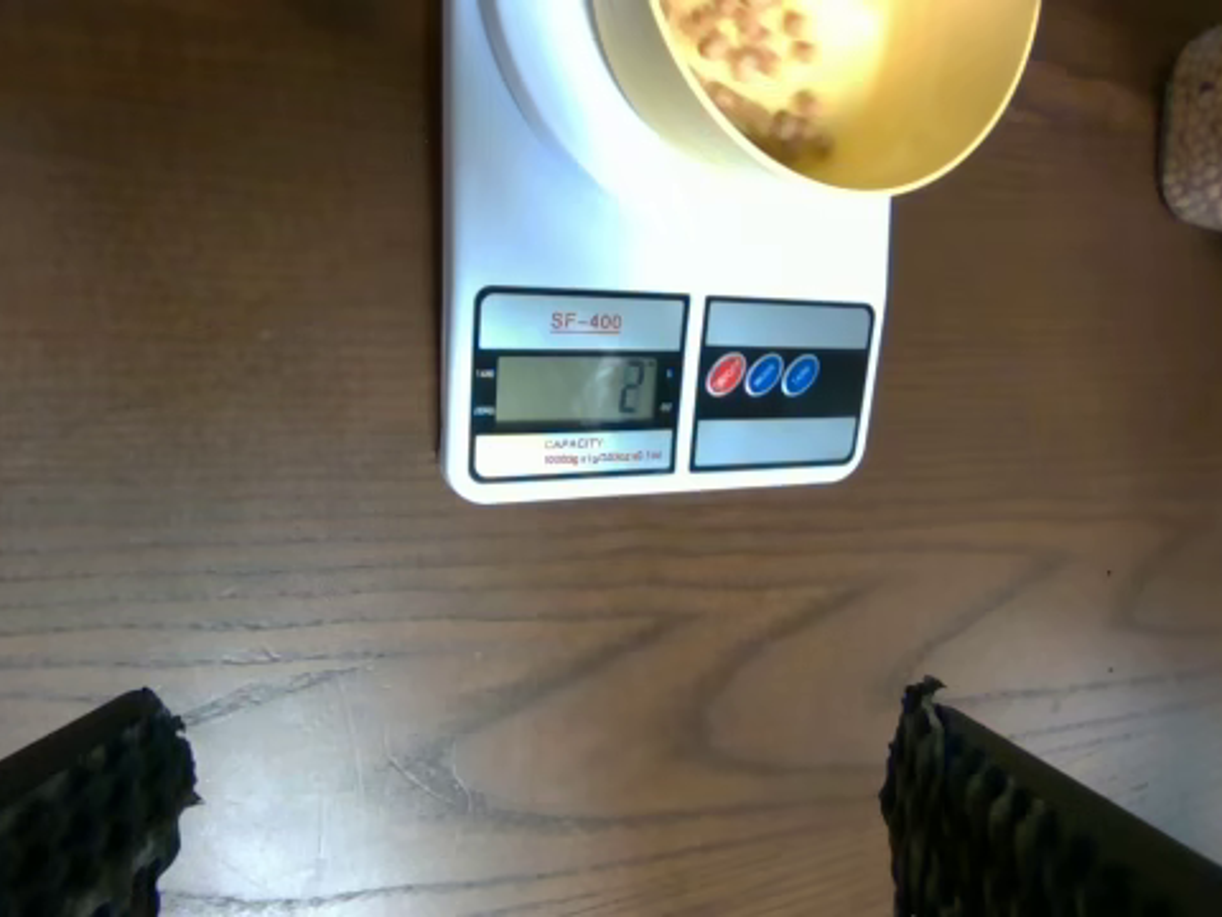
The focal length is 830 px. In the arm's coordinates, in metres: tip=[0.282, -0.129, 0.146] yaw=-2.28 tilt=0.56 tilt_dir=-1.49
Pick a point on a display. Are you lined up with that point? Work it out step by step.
Display: pixel (574, 390)
Where the gripper would land: (323, 540)
Gap right in the picture ≈ 0.068 m
Gap up in the picture ≈ 0.044 m
Picture right, in the arm's axes = (cos(yaw), sin(yaw)) = (cos(-2.28), sin(-2.28)) = (-0.651, -0.759)
Picture up, in the arm's axes = (-sin(yaw), cos(yaw)) = (0.759, -0.651)
Move = gap right · picture right + gap up · picture up = 0.068 · (-0.651, -0.759) + 0.044 · (0.759, -0.651) = (-0.011, -0.080) m
Target = tip + move = (0.282, -0.129) + (-0.011, -0.080) = (0.271, -0.209) m
Length of the move = √((-0.011)² + (-0.080)²) = 0.081 m
Lined up (within 0.02 m)? 0.081 ≥ 0.02, so no
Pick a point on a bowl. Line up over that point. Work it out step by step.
Bowl: pixel (920, 62)
Where the gripper would land: (323, 540)
Gap right in the picture ≈ 0.153 m
Gap up in the picture ≈ 0.137 m
Picture right, in the arm's axes = (cos(yaw), sin(yaw)) = (cos(-2.28), sin(-2.28)) = (-0.651, -0.759)
Picture up, in the arm's axes = (-sin(yaw), cos(yaw)) = (0.759, -0.651)
Move = gap right · picture right + gap up · picture up = 0.153 · (-0.651, -0.759) + 0.137 · (0.759, -0.651) = (0.004, -0.205) m
Target = tip + move = (0.282, -0.129) + (0.004, -0.205) = (0.286, -0.334) m
Length of the move = √(0.004² + (-0.205)²) = 0.205 m
Lined up before moving (within 0.02 m)? 0.205 ≥ 0.02, so no
